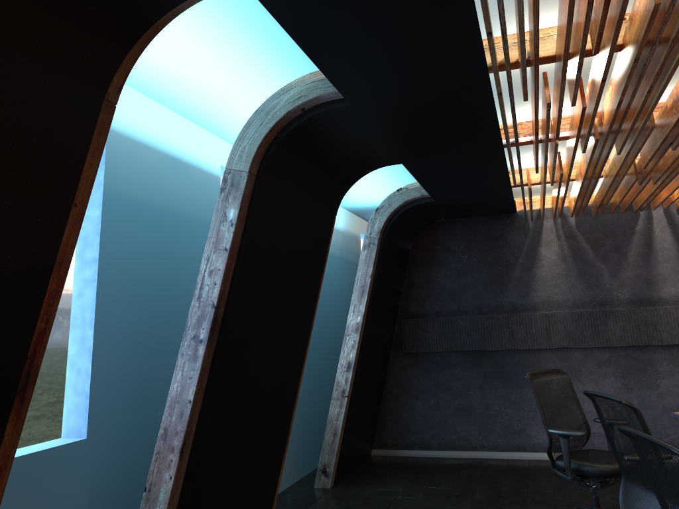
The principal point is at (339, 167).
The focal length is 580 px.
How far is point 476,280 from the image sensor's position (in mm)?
7882

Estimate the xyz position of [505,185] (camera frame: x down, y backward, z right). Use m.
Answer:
(0.19, -6.12, 1.75)

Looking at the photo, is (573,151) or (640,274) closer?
(573,151)

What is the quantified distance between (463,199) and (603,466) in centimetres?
306

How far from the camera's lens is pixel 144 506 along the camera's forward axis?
3.39 m

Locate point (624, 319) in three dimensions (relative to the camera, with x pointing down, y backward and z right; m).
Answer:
(1.89, -7.19, 3.52)

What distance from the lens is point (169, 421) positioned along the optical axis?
347 centimetres

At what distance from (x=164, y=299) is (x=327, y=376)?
3.93 metres

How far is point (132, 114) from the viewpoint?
457cm

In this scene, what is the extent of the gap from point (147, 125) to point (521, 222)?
5.22 meters

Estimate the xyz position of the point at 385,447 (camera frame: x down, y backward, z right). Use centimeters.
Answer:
(373, -773, 61)

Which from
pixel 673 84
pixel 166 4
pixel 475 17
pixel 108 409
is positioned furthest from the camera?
pixel 673 84

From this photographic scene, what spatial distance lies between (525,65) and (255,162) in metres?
1.76

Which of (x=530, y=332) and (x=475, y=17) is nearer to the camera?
(x=475, y=17)

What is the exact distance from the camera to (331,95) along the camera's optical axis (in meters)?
3.70

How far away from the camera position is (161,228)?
4738mm

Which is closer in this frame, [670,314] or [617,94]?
[617,94]

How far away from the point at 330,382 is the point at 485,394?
6.80 ft

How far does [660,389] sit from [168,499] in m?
6.03

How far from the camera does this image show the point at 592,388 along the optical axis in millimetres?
7142

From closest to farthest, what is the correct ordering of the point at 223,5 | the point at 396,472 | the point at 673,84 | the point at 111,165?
the point at 223,5, the point at 111,165, the point at 673,84, the point at 396,472

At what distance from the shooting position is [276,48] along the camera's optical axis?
4052 mm

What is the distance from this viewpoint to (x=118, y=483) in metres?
3.92
